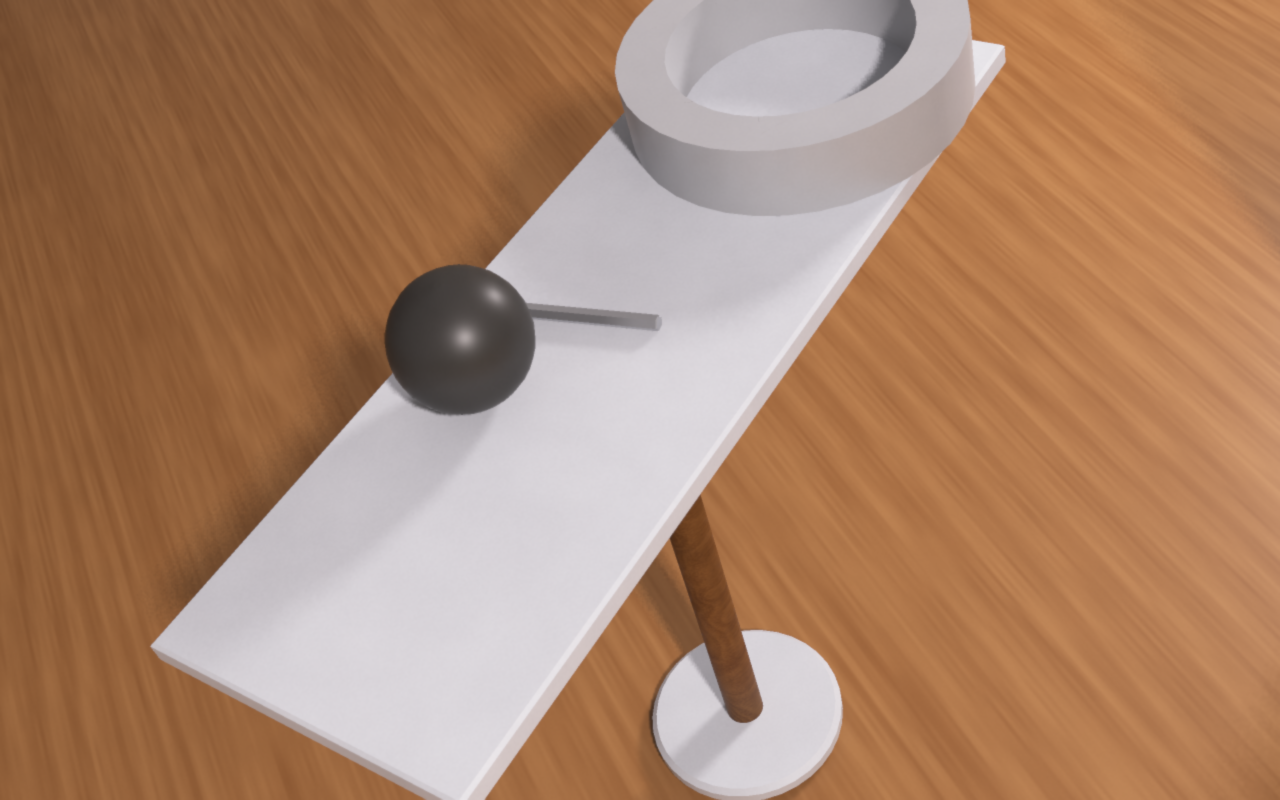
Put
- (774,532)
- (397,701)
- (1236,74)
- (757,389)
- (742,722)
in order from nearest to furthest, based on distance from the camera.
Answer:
1. (397,701)
2. (757,389)
3. (742,722)
4. (774,532)
5. (1236,74)

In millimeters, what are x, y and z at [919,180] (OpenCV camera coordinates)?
(82, -64, 459)

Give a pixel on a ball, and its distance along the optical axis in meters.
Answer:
(460, 339), 0.397 meters

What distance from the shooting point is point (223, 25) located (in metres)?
1.037

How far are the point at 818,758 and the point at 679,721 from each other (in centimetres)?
5.5

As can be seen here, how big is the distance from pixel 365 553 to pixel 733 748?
0.224 metres

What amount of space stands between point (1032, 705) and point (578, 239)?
9.81 inches

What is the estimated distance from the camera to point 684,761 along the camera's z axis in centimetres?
57.7

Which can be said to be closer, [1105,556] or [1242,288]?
[1105,556]

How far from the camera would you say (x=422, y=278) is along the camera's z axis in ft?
1.339

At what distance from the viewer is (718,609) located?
20.93 inches

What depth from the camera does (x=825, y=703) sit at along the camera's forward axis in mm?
581

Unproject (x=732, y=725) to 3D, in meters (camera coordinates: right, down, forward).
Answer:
(0.034, 0.121, 0.583)

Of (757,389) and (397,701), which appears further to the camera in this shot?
(757,389)

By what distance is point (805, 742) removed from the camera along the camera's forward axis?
0.571 metres

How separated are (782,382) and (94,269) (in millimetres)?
415

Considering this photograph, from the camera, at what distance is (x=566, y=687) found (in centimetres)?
62.0

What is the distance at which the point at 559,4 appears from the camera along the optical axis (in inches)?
37.94
